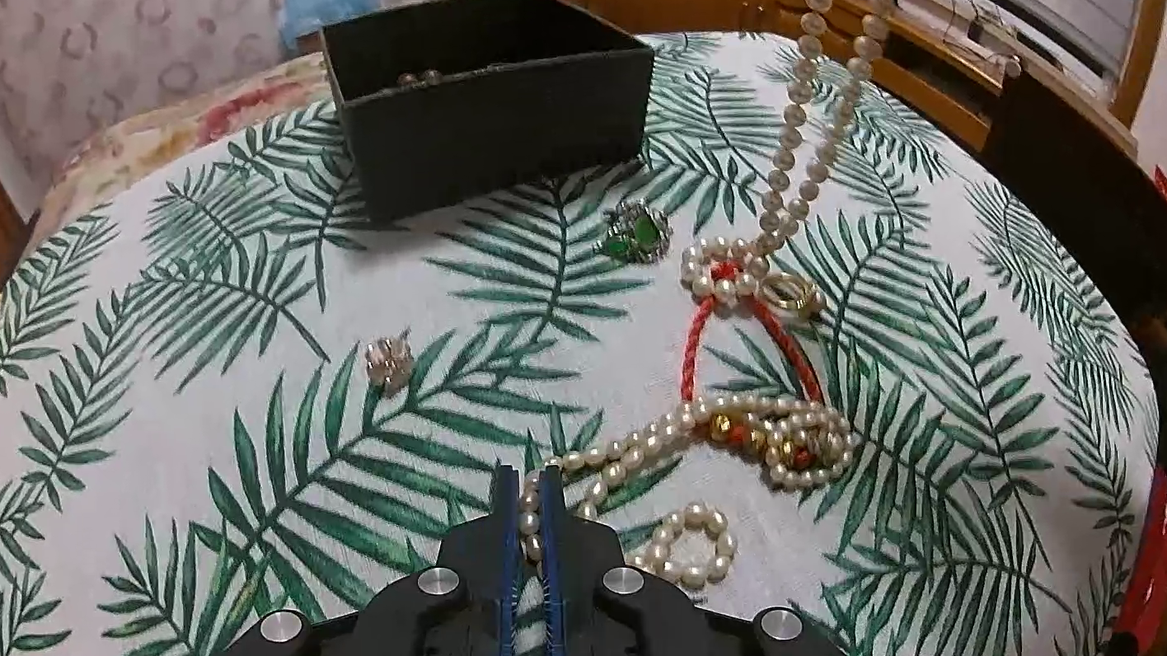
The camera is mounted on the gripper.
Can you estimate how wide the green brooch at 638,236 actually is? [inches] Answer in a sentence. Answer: To fit around the green brooch at 638,236, the fingers should spread 1.0 inches.
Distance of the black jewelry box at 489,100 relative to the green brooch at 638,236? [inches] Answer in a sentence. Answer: The distance separating the green brooch at 638,236 and the black jewelry box at 489,100 is roughly 3.0 inches.
